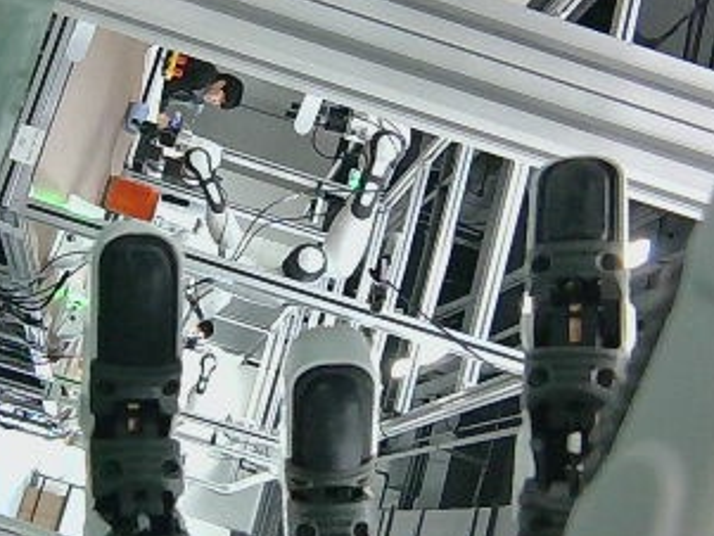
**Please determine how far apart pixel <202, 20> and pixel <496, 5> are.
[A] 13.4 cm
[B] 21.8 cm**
[A] 13.4 cm

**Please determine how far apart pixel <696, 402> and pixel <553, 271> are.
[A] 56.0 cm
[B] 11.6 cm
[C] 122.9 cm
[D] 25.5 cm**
[B] 11.6 cm

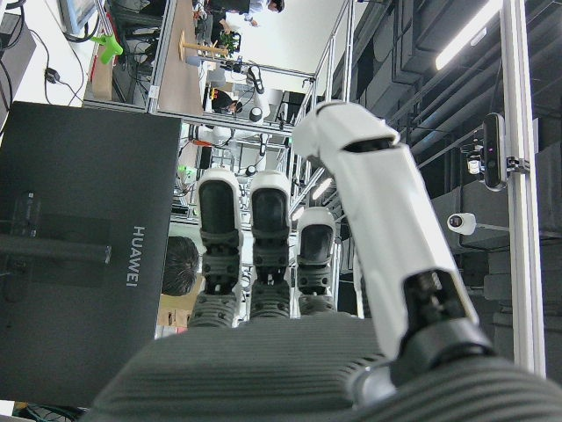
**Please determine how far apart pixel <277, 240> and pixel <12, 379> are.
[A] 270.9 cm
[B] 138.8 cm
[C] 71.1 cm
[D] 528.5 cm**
[C] 71.1 cm

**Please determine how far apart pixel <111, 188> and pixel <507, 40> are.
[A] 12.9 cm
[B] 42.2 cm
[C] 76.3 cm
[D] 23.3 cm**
[C] 76.3 cm

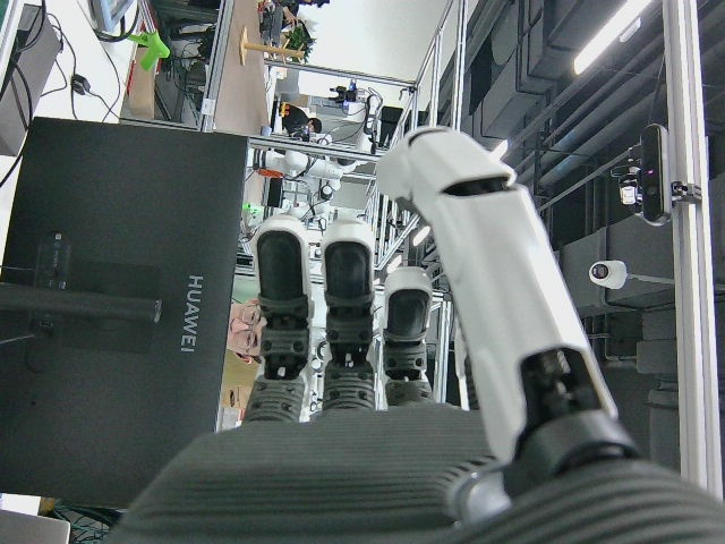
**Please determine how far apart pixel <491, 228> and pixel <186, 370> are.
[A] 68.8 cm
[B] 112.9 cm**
[A] 68.8 cm

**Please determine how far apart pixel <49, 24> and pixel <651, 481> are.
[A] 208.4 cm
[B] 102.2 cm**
[B] 102.2 cm

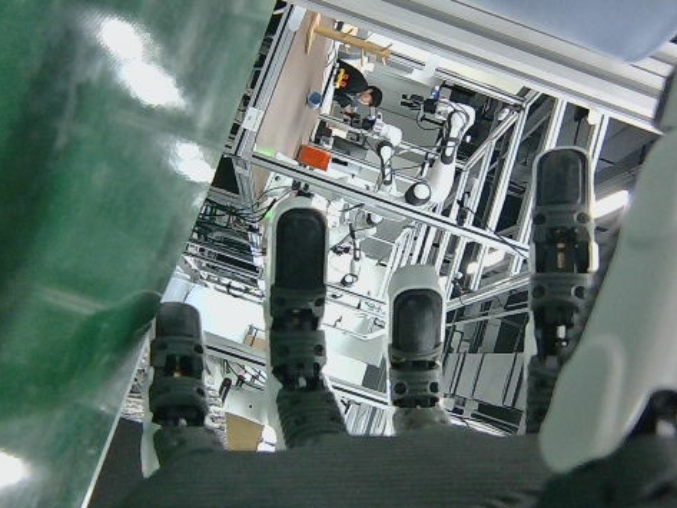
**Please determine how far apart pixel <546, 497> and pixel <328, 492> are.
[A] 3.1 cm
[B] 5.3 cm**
[A] 3.1 cm

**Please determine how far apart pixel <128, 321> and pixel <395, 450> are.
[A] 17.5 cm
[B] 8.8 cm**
[B] 8.8 cm

